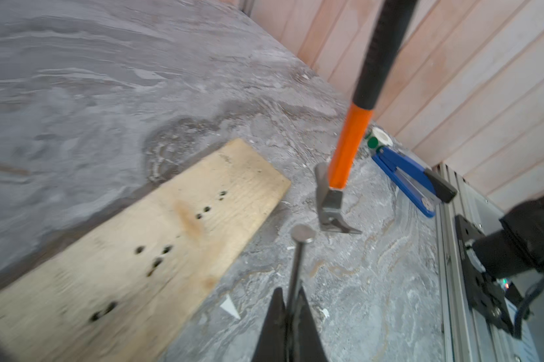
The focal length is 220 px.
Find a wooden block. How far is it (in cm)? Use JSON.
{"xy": [36, 317], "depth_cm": 10.6}
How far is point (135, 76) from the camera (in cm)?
28.3
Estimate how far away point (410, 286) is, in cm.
28.4
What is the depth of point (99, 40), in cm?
29.2
